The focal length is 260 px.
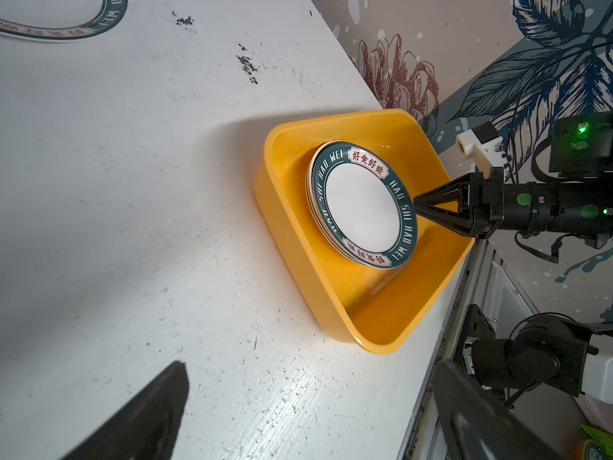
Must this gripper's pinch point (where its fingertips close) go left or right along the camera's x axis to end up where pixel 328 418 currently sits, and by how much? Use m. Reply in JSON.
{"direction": "right", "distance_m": 0.022}

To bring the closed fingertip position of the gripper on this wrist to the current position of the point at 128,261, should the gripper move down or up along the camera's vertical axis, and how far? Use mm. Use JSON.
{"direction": "up", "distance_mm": 24}

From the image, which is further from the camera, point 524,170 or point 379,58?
point 379,58

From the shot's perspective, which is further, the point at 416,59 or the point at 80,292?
the point at 416,59

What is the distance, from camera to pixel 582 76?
0.400 metres

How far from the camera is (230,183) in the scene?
0.300 meters

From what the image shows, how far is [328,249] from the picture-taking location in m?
0.344

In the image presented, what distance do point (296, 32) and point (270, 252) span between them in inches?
16.14

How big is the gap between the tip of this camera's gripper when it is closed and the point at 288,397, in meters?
0.194

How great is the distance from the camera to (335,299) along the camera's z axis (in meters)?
0.237

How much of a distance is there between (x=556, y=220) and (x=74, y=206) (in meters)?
0.490

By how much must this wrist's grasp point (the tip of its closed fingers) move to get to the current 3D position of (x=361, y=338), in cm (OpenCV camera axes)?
(4.9, 4.3, 14.1)

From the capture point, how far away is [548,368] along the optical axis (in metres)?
0.318

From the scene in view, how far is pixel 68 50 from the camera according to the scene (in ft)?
0.827

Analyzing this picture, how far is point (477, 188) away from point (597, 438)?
627mm

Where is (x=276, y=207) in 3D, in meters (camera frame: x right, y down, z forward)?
(-0.030, -0.022, 0.259)

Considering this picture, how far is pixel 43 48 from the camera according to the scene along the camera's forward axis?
9.47 inches

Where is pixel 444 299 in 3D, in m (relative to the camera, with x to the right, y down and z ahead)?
(0.244, 0.114, 0.453)

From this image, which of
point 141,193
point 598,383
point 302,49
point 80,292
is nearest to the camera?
point 80,292

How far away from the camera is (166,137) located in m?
0.276

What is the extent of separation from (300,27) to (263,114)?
9.97 inches

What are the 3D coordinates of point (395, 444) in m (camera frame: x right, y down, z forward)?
(0.104, 0.234, 0.305)

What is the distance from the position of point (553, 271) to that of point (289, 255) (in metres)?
0.647

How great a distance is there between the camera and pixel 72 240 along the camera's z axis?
208mm

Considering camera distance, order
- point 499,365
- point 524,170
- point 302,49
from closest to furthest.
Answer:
point 499,365
point 302,49
point 524,170

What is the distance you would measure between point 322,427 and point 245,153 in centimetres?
29.8

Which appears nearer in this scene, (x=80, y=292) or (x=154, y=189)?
(x=80, y=292)
